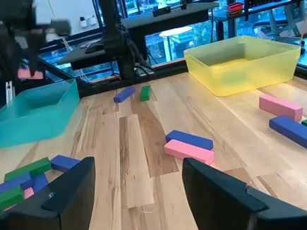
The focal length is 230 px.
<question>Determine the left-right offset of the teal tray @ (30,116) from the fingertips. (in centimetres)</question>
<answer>Approximately 21.6 centimetres to the left.</answer>
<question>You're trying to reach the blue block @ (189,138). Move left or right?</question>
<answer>Right.</answer>
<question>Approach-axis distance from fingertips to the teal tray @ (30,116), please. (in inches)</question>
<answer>About 14.9 inches.</answer>
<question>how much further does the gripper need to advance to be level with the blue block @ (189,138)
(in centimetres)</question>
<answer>24.4 centimetres along the approach axis.</answer>
